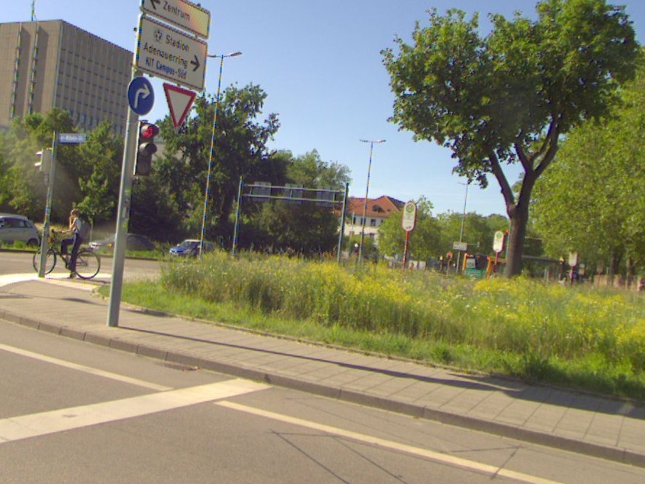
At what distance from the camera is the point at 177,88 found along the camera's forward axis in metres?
12.3

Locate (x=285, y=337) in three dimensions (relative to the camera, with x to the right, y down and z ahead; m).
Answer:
(-0.64, 1.53, 12.81)

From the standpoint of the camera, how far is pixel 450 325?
537 inches

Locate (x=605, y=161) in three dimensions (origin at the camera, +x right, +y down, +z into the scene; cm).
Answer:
(1661, -458, 4945)

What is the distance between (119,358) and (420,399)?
3830 mm

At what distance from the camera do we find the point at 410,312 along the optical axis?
1400 centimetres

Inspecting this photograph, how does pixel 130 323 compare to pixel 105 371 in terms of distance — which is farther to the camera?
pixel 130 323

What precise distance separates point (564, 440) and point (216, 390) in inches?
145

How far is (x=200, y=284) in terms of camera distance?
52.7 ft

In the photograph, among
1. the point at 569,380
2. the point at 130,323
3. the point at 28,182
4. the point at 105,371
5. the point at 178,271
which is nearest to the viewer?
the point at 105,371

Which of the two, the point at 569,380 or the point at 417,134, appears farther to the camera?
the point at 417,134

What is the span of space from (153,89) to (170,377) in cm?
500

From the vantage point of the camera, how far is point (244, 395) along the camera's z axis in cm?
867

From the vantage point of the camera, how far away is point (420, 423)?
8.48 metres

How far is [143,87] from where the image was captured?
11.8 metres

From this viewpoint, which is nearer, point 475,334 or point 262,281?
point 475,334

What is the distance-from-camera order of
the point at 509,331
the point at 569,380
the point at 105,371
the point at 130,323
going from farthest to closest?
the point at 509,331
the point at 130,323
the point at 569,380
the point at 105,371

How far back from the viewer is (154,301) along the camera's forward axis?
14.5 meters

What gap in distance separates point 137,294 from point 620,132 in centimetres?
3821

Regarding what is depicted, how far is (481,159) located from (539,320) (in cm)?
1357

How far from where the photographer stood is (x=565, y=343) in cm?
1309

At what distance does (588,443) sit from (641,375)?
14.7ft

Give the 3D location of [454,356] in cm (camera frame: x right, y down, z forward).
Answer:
(198, 170, 1229)
